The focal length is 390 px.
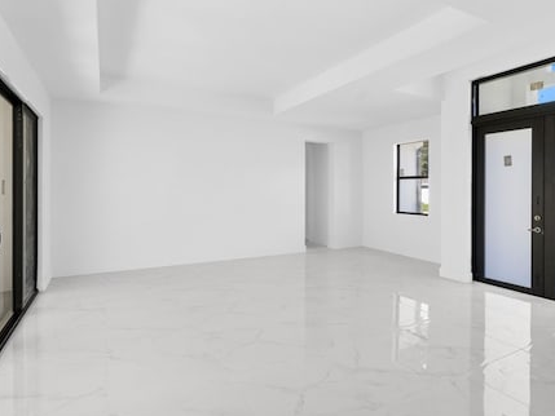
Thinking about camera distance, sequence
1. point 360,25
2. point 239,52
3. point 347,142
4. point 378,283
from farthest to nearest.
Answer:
point 347,142, point 378,283, point 239,52, point 360,25

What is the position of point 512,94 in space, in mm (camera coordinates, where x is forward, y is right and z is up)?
(4673, 2924, 1409)

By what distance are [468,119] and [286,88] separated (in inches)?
104

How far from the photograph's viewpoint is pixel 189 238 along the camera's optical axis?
651cm

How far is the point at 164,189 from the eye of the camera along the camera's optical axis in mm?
6281

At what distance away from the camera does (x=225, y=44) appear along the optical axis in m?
4.04

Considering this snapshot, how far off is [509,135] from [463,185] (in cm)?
84

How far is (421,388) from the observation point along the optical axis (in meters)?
2.49

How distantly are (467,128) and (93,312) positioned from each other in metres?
5.04

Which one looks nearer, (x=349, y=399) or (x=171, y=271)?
(x=349, y=399)

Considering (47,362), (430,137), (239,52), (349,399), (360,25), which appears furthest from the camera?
(430,137)

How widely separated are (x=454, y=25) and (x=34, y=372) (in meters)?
4.17

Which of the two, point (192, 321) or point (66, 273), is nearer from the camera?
point (192, 321)

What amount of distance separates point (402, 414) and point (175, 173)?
5.07 m

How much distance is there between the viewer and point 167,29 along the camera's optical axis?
3.66 meters

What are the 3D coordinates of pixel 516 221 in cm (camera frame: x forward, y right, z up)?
(473, 296, -16)

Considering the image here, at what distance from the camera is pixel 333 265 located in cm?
648

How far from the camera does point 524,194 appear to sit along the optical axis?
4.63 meters

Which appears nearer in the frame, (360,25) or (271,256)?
(360,25)

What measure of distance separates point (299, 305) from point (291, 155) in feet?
12.4

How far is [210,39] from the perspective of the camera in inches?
153

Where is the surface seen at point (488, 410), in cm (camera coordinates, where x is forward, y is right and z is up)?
(225, 121, -116)

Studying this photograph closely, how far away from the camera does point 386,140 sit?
7684mm
